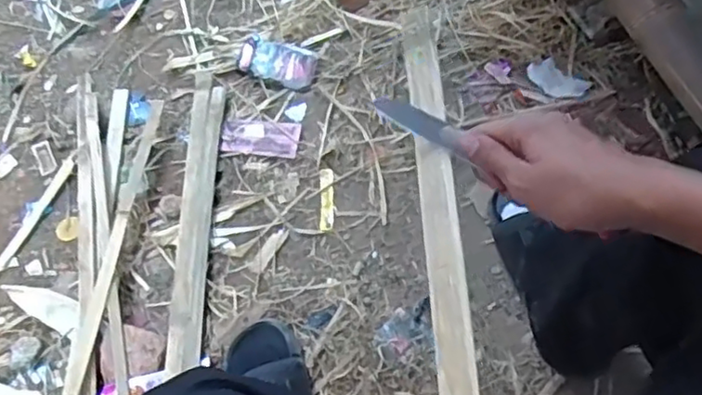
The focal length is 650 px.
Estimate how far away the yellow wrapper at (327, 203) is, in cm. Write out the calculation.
Endpoints: (326, 168), (326, 231)
Physical span ≈ 9.0 cm
Span in pixels = 231 - 168 = 63 px
Depth = focal length · physical span / span in pixels = 650 · 9.0 / 63 = 92.9 cm
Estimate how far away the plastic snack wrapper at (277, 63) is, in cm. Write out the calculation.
Endpoints: (240, 49), (315, 75)
Physical span ≈ 12.3 cm
Span in pixels = √((315 - 240)² + (75 - 49)²) = 79 px
Depth = focal length · physical span / span in pixels = 650 · 12.3 / 79 = 101.2 cm
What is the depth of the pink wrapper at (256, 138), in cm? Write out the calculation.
Endpoints: (222, 134), (299, 141)
Physical span ≈ 11.5 cm
Span in pixels = √((299 - 222)² + (141 - 134)²) = 77 px
Depth = focal length · physical span / span in pixels = 650 · 11.5 / 77 = 97.1 cm
